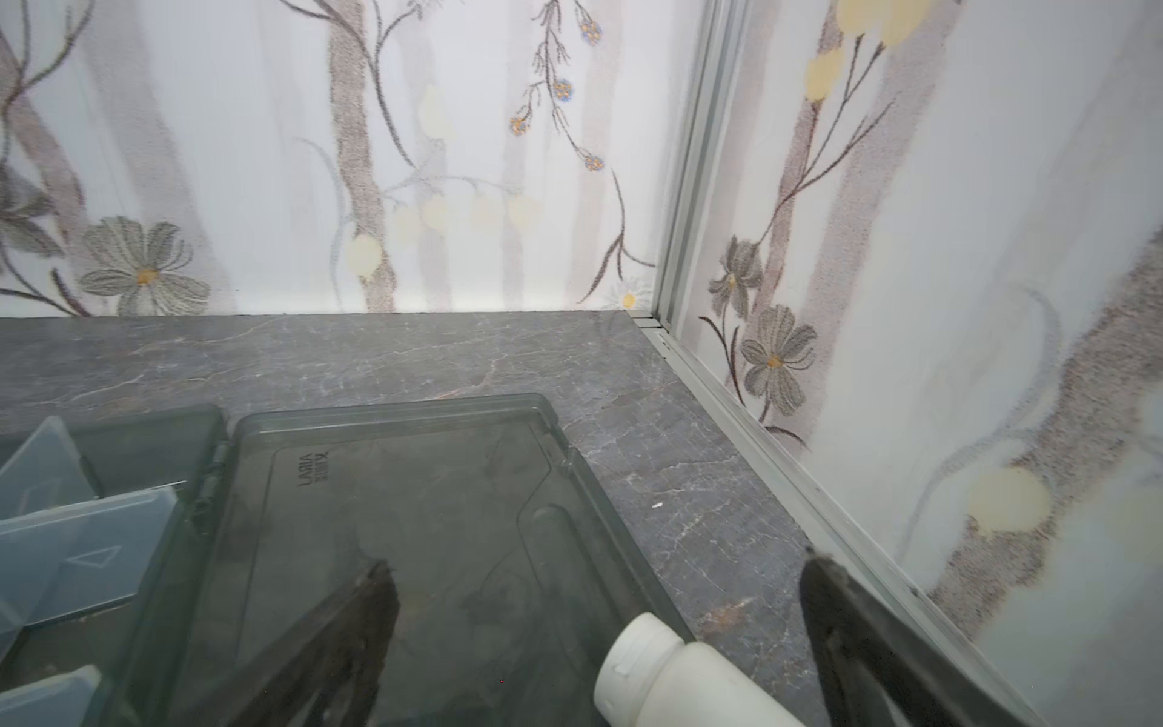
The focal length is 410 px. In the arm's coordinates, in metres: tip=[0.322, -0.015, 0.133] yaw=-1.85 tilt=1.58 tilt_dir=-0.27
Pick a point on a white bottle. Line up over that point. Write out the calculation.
White bottle: pixel (667, 673)
Spot straight below the gripper: below the image
Offset right in the image: about 0.034 m
Offset up in the image: about 0.025 m
Image right, in the arm's axes = (cos(yaw), sin(yaw)) = (cos(-1.85), sin(-1.85)) = (-0.276, -0.961)
Image up, in the arm's axes = (-sin(yaw), cos(yaw)) = (0.961, -0.276)
Move = offset right * image right + offset up * image up = 0.034 * (-0.276, -0.961) + 0.025 * (0.961, -0.276) = (0.015, -0.040) m
Goal = tip + move = (0.322, -0.015) + (0.015, -0.040) = (0.337, -0.055) m
Distance to move = sqrt(0.015^2 + (-0.040)^2) = 0.043 m
Lined up before the move (within 0.02 m)? 0.043 >= 0.02, so no
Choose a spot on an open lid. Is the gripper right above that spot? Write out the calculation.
Open lid: pixel (403, 503)
Spot straight below the gripper: below the image
Offset right in the image: about -0.108 m
Offset up in the image: about 0.124 m
Image right, in the arm's axes = (cos(yaw), sin(yaw)) = (cos(-1.85), sin(-1.85)) = (-0.276, -0.961)
Image up, in the arm's axes = (-sin(yaw), cos(yaw)) = (0.961, -0.276)
Move = offset right * image right + offset up * image up = -0.108 * (-0.276, -0.961) + 0.124 * (0.961, -0.276) = (0.149, 0.070) m
Goal = tip + move = (0.322, -0.015) + (0.149, 0.070) = (0.471, 0.055) m
Distance to move = sqrt(0.149^2 + 0.070^2) = 0.165 m
Lined up (within 0.02 m)? 0.165 >= 0.02, so no
